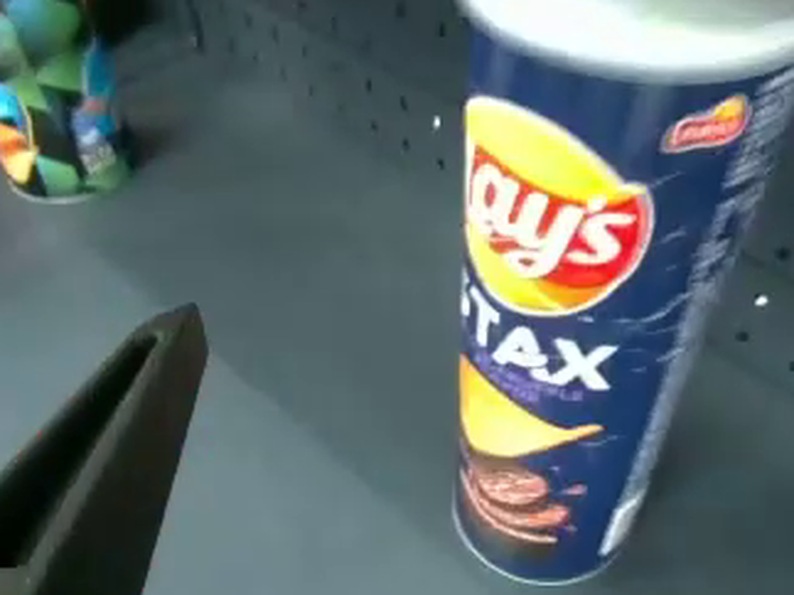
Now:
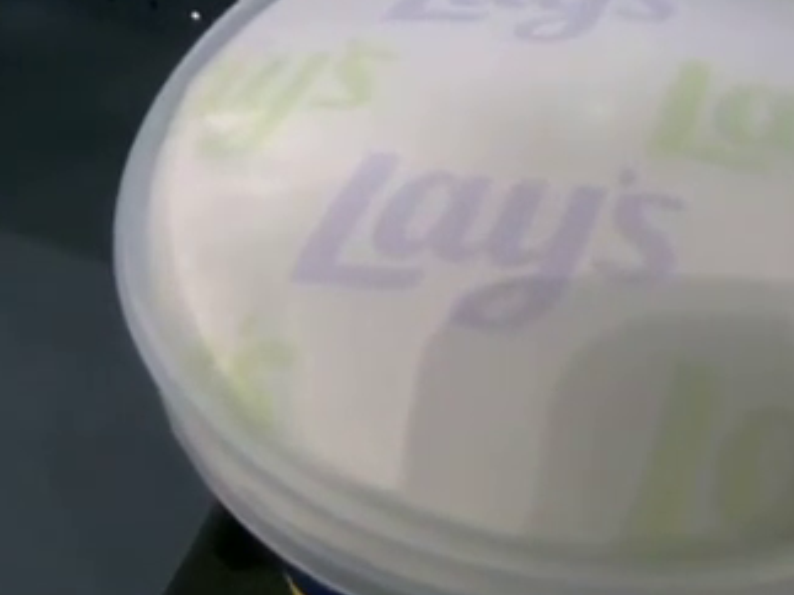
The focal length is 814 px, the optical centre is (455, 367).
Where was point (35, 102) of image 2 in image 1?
[240, 192]
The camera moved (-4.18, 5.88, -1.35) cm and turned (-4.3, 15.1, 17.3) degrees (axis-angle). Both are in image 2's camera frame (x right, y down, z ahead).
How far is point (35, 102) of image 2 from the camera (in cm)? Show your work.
Match in image 1: (240, 192)
Lens distortion: small
Corrected for the turn = (240, 192) rotated by (4.3, -15.1, -17.3) degrees = (-77, 220)
Parallax in y = 220 − 102 = 118 px
Pixels from centre = 220 − 367 = -147 px
Depth = (focal length × move down − pixels from centre × move ahead) / parallax = (814 × 5.88 − (-147) × (-1.35)) / 118 = (4786.32 − 198.45) / 118 = 4587.87 / 118 = 38.9 cm
